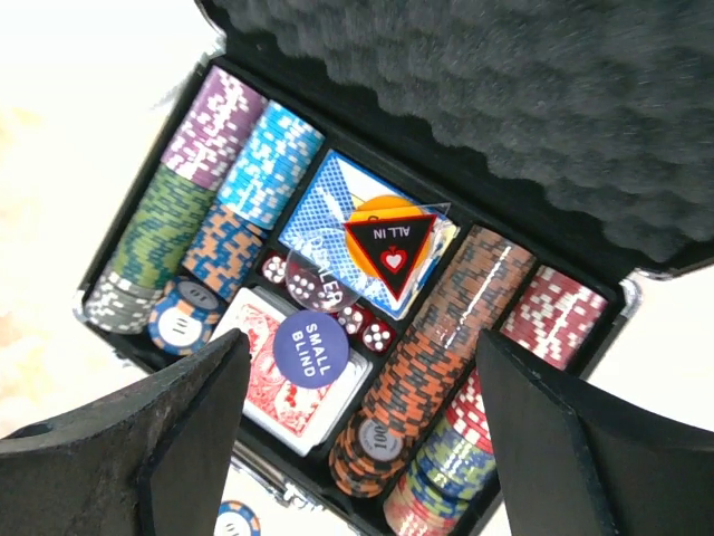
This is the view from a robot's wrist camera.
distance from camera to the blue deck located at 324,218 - 295 mm.
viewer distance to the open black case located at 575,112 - 186 mm.
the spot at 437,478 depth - 260 mm.
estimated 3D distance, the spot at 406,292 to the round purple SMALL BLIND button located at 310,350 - 68 mm.
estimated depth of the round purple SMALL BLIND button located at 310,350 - 293 mm.
